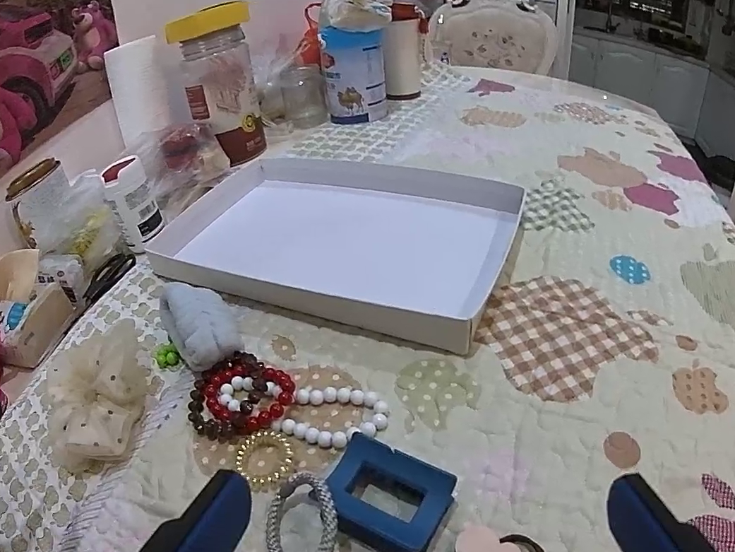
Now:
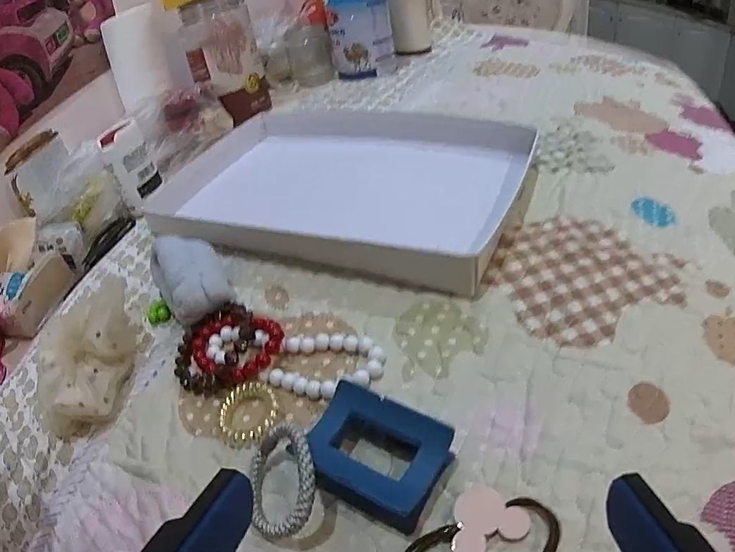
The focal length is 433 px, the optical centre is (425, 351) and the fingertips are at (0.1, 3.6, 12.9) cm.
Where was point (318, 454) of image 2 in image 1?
[337, 499]
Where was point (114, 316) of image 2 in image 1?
[127, 361]
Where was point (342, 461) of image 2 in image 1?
[356, 504]
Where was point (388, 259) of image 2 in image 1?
[389, 318]
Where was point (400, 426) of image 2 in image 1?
[408, 474]
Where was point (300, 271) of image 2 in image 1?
[304, 324]
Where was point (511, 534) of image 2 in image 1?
out of view
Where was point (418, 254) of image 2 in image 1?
[416, 314]
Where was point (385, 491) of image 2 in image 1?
[396, 531]
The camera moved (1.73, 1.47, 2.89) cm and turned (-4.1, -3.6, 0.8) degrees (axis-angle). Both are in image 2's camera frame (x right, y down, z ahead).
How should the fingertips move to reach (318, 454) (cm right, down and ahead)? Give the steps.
In image 1: (337, 499)
Lens distortion: small
Without the rotation = (337, 499) rotated by (4.1, 3.6, -0.8) degrees = (368, 465)
Parallax in x = 368 − 318 = 50 px
Pixels from centre = 368 − 425 = -57 px
Depth = (focal length × move right − pixels from centre × move ahead) / parallax = (433 × 1.73 − (-57) × 2.89) / 50 = (749.09 − (-164.73)) / 50 = 913.82 / 50 = 18.3 cm
Right of the camera ≈ -4.7 cm
Down from the camera ≈ 4.5 cm
Offset = (right, down, depth) − fingertips = (-4.7, 4.5, 18.3) − (0.1, 3.6, 12.9) = (-4.8, 0.9, 5.4) cm
If I closed now, would that point be between the fingertips? no
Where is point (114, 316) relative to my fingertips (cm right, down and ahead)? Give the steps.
In image 1: (127, 361)
Lens distortion: too large to triangulate
Estimated depth ≈ 24.0 cm
Right of the camera ≈ -21.3 cm
Down from the camera ≈ -2.4 cm
Offset = (right, down, depth) − fingertips = (-21.3, -2.4, 24.0) − (0.1, 3.6, 12.9) = (-21.4, -6.0, 11.1) cm
If I closed now, would that point be between the fingertips? no
